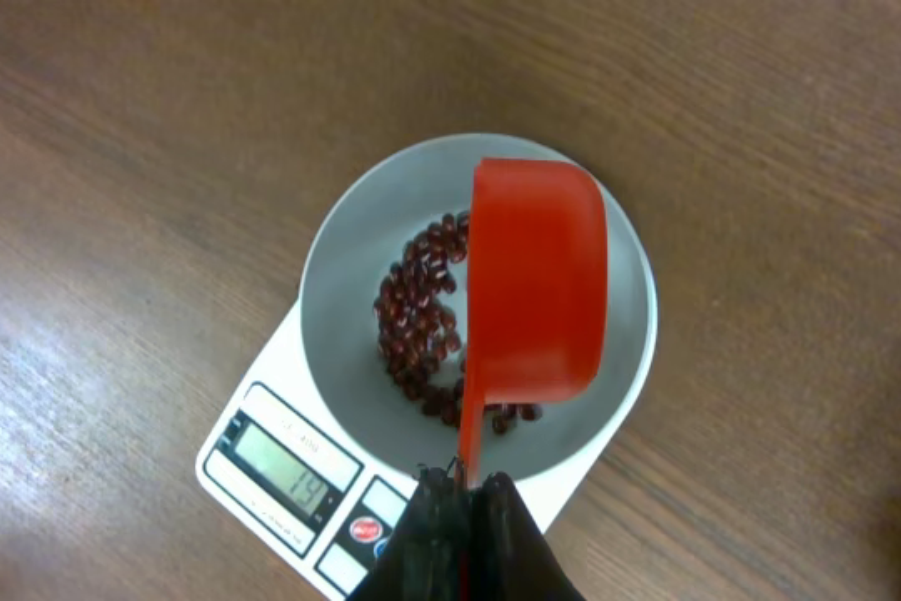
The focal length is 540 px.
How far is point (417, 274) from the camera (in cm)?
22.6
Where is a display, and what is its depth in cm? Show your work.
Pixel: (301, 484)
Edges: (240, 434), (319, 501)
Size in pixels = √((319 − 240)² + (501 − 434)²) = 104 px
True size ≈ 5.0 cm
Distance from the camera = focal length × true size ÷ size in pixels = 540 × 5.0 ÷ 104 = 26.0 cm
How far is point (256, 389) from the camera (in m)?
0.26
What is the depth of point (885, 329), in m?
0.24
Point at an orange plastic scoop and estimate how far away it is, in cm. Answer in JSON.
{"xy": [538, 219], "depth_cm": 10.1}
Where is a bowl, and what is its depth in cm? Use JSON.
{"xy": [416, 189], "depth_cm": 20.8}
